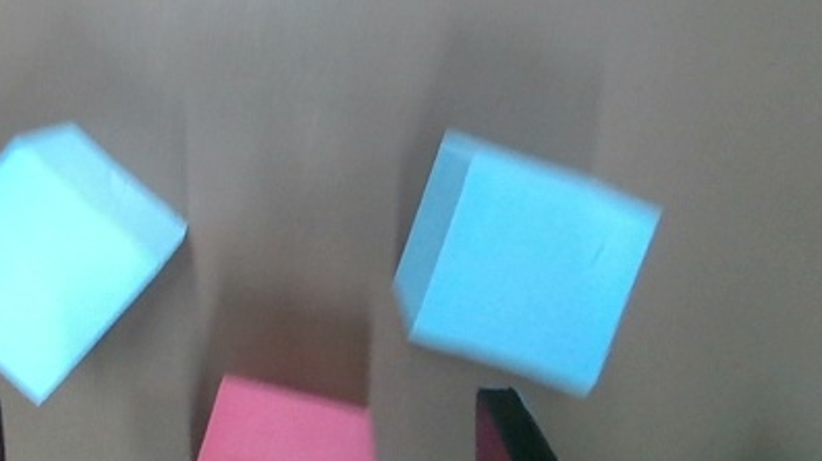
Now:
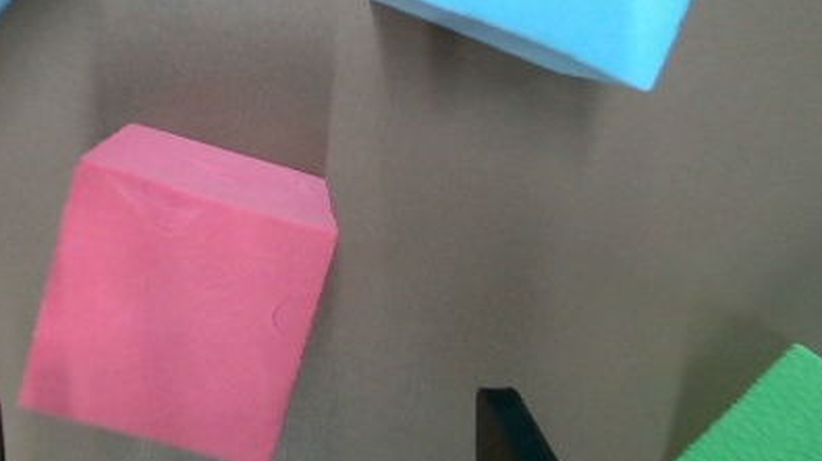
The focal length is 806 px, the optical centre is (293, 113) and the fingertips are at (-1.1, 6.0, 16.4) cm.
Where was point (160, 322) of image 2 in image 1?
out of view
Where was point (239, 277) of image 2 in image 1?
out of view
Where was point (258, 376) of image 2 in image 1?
out of view
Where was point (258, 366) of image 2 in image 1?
out of view
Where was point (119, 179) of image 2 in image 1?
out of view
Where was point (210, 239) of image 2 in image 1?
out of view
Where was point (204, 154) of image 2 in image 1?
[280, 408]
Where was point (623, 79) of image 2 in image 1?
[574, 380]
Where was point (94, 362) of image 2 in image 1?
out of view
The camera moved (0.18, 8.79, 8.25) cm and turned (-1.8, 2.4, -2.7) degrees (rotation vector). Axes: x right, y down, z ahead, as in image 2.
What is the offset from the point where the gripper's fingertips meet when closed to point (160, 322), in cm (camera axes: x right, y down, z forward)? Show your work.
In image 1: out of view, so can't triangulate
Estimated depth ≈ 17.9 cm
Right of the camera = (x − centre x) × depth / focal length = (160 − 293) × 17.9 / 806 = -3.0 cm
Down from the camera = (y − centre y) × depth / focal length = (322 − 113) × 17.9 / 806 = 4.6 cm
From the fingertips = (right, down, depth) − fingertips = (-3.0, 4.6, 17.9) − (-1.1, 6.0, 16.4) = (-1.9, -1.4, 1.5) cm
Between the fingers? no
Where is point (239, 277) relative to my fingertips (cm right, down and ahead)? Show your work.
In image 1: out of view, so can't triangulate
Estimated depth ≈ 17.9 cm
Right of the camera = (x − centre x) × depth / focal length = (239 − 293) × 17.9 / 806 = -1.2 cm
Down from the camera = (y − centre y) × depth / focal length = (277 − 113) × 17.9 / 806 = 3.6 cm
From the fingertips = (right, down, depth) − fingertips = (-1.2, 3.6, 17.9) − (-1.1, 6.0, 16.4) = (-0.1, -2.4, 1.5) cm
Between the fingers? no
